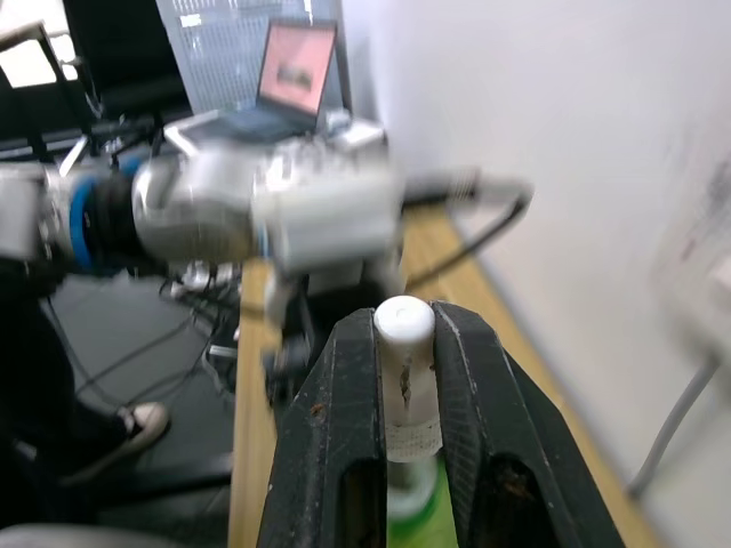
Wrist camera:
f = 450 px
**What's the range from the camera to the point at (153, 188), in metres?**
Roughly 0.244 metres

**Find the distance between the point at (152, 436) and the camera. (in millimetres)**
Roughly 1086 millimetres

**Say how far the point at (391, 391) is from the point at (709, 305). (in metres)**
Roughly 0.204 metres

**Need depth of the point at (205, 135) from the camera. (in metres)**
Roughly 0.989 metres

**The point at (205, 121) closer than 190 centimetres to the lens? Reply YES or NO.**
YES

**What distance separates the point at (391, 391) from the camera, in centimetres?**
Roughly 9.8 centimetres

